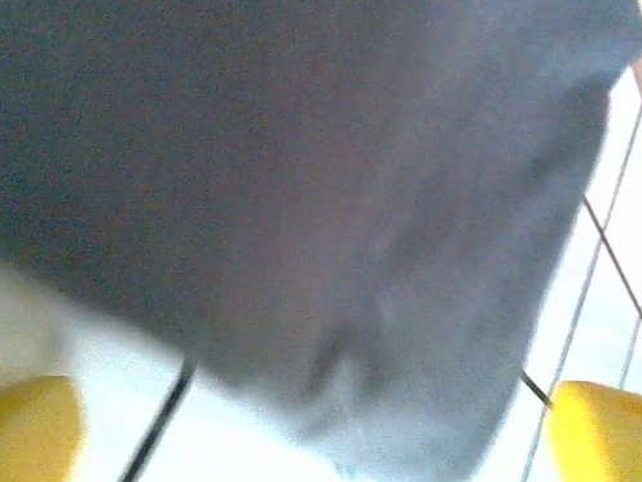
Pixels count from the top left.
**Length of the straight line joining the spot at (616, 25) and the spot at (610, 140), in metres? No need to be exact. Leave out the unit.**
0.12

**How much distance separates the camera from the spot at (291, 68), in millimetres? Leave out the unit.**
131

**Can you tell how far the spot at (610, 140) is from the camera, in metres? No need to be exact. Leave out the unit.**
0.29

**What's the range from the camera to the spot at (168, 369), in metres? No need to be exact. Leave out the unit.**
0.12

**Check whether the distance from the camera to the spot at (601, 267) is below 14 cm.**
no

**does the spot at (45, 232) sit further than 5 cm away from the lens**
yes

